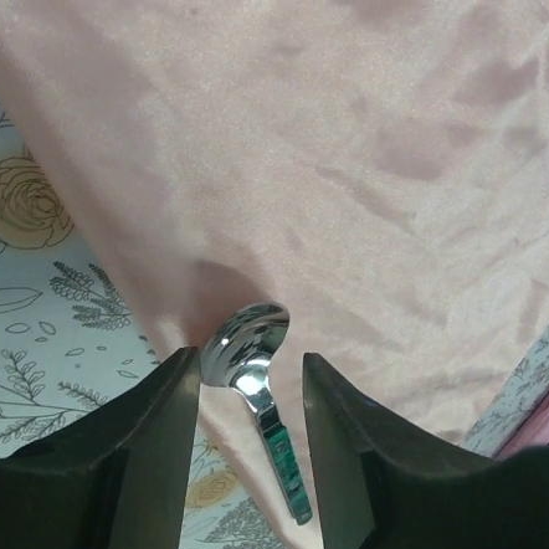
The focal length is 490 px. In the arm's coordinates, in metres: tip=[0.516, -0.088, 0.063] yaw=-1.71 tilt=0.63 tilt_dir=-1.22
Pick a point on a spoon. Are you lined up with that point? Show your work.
Spoon: at (236, 357)
Where the gripper would land if it went straight down: (191, 300)
Error right in the image ≈ 0.010 m
Error up in the image ≈ -0.021 m
Image right, in the arm's axes = (cos(yaw), sin(yaw)) = (cos(-1.71), sin(-1.71)) = (-0.139, -0.990)
Image up, in the arm's axes = (-sin(yaw), cos(yaw)) = (0.990, -0.139)
Move = error right × image right + error up × image up = 0.010 × (-0.139, -0.990) + (-0.021) × (0.990, -0.139) = (-0.022, -0.007) m
Goal = tip + move = (0.516, -0.088) + (-0.022, -0.007) = (0.494, -0.095) m
Length of the move = √((-0.022)² + (-0.007)²) = 0.023 m
Lined up (within 0.02 m)? 0.023 ≥ 0.02, so no
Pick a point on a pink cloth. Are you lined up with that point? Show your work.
Pink cloth: at (410, 173)
Where the gripper would land if it went straight down: (191, 300)
Error right in the image ≈ 0.098 m
Error up in the image ≈ 0.032 m
Image right, in the arm's axes = (cos(yaw), sin(yaw)) = (cos(-1.71), sin(-1.71)) = (-0.139, -0.990)
Image up, in the arm's axes = (-sin(yaw), cos(yaw)) = (0.990, -0.139)
Move = error right × image right + error up × image up = 0.098 × (-0.139, -0.990) + 0.032 × (0.990, -0.139) = (0.018, -0.101) m
Goal = tip + move = (0.516, -0.088) + (0.018, -0.101) = (0.534, -0.189) m
Length of the move = √(0.018² + (-0.101)²) = 0.103 m
Lined up (within 0.02 m)? 0.103 ≥ 0.02, so no
